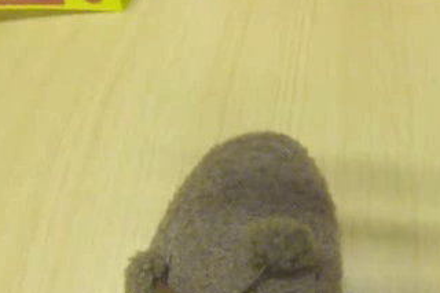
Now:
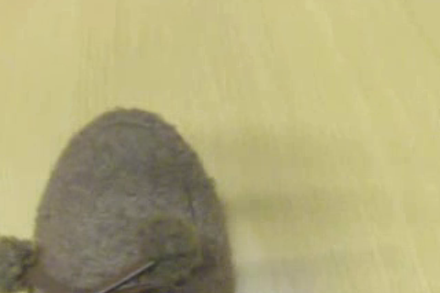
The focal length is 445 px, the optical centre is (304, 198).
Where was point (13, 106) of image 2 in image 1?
[429, 123]
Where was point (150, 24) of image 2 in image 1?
out of view
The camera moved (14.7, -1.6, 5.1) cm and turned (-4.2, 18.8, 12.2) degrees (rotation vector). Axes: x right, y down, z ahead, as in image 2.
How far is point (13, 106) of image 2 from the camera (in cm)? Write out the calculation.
Match in image 1: (429, 123)
Lens distortion: too large to triangulate
Estimated depth ≈ 21.5 cm
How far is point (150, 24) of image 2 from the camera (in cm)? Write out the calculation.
Match in image 1: out of view, so can't triangulate
Estimated depth ≈ 26.2 cm
